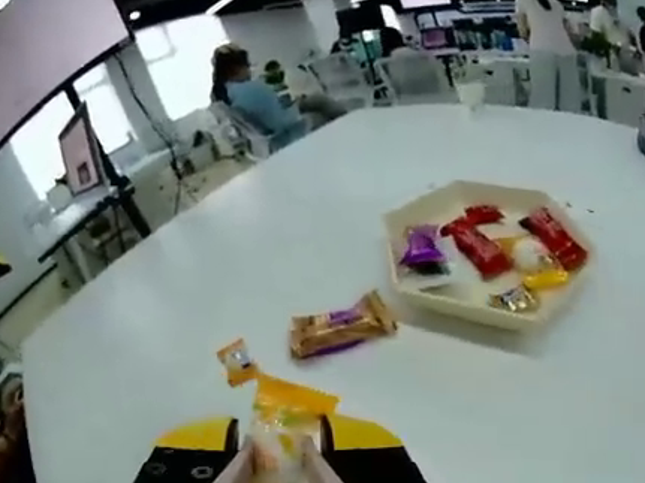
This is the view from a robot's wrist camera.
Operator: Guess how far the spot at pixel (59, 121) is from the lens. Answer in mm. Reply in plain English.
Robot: The depth of the spot at pixel (59, 121) is 2910 millimeters.
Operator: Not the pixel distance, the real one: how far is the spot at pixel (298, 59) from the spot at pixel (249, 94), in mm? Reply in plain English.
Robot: The segment joining the spot at pixel (298, 59) and the spot at pixel (249, 94) has a length of 4794 millimeters.
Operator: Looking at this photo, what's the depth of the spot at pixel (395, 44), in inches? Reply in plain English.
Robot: From the lens, the spot at pixel (395, 44) is about 75.8 inches away.
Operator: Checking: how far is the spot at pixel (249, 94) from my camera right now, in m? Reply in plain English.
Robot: From the viewpoint of this photo, the spot at pixel (249, 94) is 1.597 meters away.
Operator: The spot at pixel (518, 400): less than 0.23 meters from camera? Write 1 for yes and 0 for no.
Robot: 1
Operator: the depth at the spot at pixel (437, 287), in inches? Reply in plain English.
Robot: The camera sees the spot at pixel (437, 287) at a depth of 9.6 inches.
